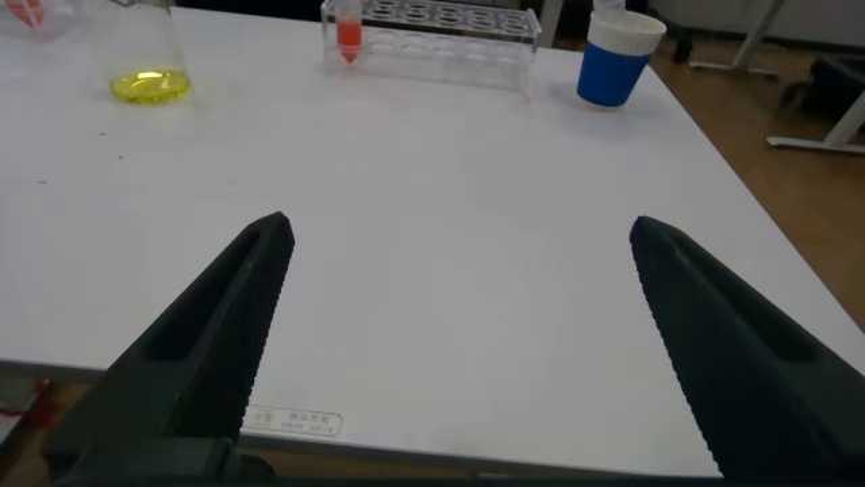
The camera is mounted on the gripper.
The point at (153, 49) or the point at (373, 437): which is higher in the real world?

the point at (153, 49)

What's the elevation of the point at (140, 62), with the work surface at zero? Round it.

4 cm

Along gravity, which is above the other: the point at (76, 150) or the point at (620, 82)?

the point at (620, 82)

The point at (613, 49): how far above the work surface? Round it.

7 cm

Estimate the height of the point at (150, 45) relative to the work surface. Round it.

5 cm

